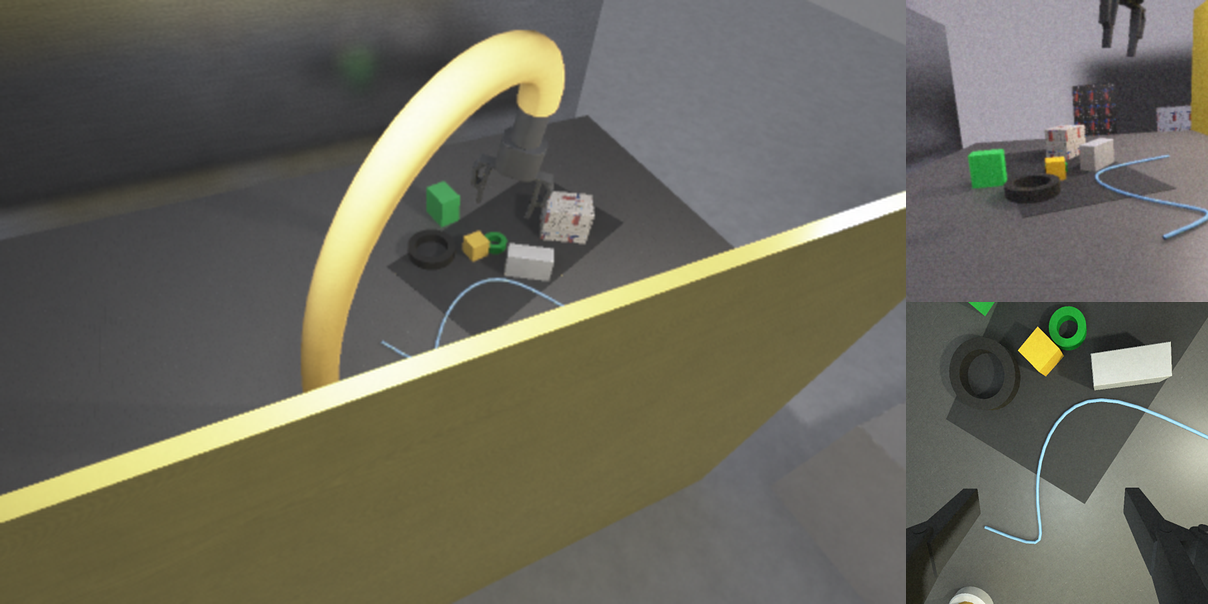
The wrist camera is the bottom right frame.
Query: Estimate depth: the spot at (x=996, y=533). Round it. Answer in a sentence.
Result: The z-distance from the camera to the spot at (x=996, y=533) is 44 centimeters.
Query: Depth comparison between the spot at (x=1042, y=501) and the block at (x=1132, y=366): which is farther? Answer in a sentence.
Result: From the camera's viewpoint, the farther of the spot at (x=1042, y=501) and the block at (x=1132, y=366) is the spot at (x=1042, y=501).
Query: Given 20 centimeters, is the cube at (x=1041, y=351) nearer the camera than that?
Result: no
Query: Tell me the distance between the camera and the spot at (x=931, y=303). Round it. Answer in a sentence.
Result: The camera sees the spot at (x=931, y=303) at a depth of 39 centimeters.
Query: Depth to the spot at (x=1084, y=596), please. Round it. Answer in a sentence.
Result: Seen from the camera, the spot at (x=1084, y=596) lies at a depth of 43 centimeters.
